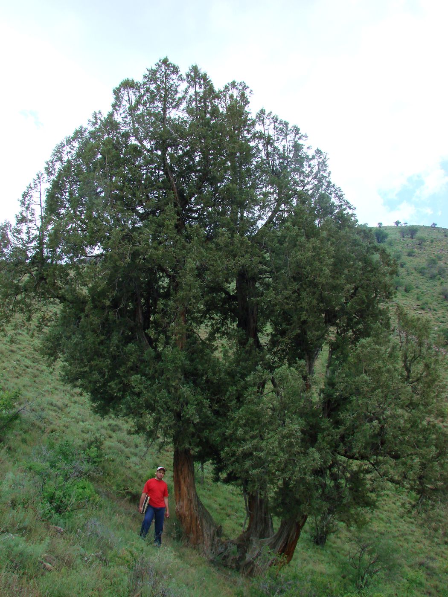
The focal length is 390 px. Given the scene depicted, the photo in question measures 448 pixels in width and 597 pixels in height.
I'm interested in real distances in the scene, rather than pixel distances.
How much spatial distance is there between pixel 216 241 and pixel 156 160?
11.0ft

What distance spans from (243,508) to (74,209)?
14450mm

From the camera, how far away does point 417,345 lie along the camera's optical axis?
10.0 m

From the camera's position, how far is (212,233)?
12.3 m

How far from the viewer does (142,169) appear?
1209 cm

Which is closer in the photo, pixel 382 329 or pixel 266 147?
pixel 382 329

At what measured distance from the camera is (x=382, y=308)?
12.7 m

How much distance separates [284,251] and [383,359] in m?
3.92

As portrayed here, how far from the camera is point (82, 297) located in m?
10.5

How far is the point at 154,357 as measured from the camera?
1056cm

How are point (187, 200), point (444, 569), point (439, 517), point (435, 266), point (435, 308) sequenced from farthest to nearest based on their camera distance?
point (435, 266), point (435, 308), point (444, 569), point (187, 200), point (439, 517)

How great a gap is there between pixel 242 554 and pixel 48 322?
8.48 metres

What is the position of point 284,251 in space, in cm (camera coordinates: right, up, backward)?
(170, 131, -1089)

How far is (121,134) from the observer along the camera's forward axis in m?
12.2

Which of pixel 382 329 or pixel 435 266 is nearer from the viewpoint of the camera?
pixel 382 329

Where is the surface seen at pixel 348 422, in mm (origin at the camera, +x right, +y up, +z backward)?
(2699, -2699, -8477)

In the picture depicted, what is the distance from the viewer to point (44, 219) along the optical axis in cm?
1079

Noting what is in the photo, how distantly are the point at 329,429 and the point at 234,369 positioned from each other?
286cm

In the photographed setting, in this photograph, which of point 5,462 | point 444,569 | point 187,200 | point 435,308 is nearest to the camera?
point 5,462

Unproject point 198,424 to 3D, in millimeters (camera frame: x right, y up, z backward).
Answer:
(-646, -3197, -9938)

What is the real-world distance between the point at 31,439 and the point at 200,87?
11963 millimetres

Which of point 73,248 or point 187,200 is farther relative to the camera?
point 187,200

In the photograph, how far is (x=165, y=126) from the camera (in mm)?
11953
